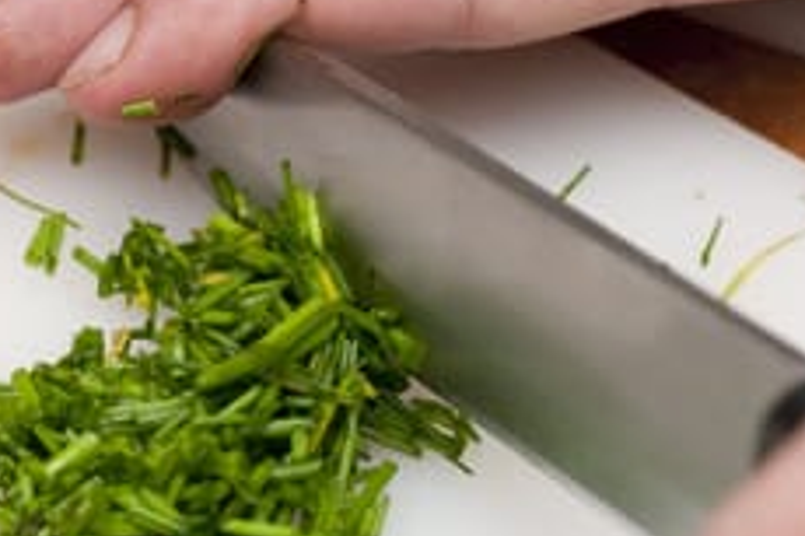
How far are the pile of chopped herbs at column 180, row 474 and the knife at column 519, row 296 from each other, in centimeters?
6.6 centimeters
